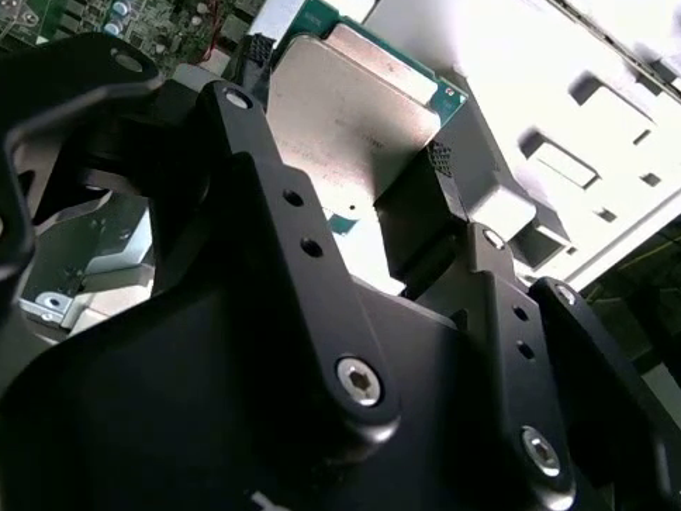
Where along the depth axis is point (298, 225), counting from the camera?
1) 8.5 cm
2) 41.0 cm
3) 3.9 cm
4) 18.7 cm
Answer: 1
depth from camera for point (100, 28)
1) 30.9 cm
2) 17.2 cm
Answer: 1
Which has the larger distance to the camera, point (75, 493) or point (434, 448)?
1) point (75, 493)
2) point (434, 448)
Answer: 2
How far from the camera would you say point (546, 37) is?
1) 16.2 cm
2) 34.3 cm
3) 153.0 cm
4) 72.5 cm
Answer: 2
